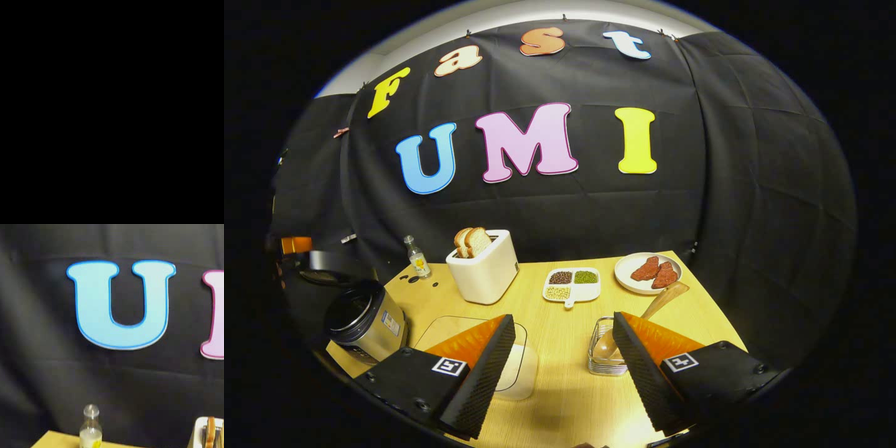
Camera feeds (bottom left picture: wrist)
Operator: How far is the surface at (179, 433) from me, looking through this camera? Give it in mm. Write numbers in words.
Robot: six hundred eighty-eight millimetres
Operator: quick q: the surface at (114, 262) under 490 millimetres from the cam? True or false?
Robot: false
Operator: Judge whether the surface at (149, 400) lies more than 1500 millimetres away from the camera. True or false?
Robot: false
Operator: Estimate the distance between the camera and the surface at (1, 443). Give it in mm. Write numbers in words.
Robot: seven hundred sixty-nine millimetres
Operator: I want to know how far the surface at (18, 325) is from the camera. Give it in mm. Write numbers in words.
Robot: seven hundred fifty-five millimetres
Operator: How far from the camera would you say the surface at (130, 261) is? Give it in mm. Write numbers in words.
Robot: seven hundred seven millimetres
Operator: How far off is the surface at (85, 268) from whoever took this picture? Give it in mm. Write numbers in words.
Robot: seven hundred twenty-eight millimetres
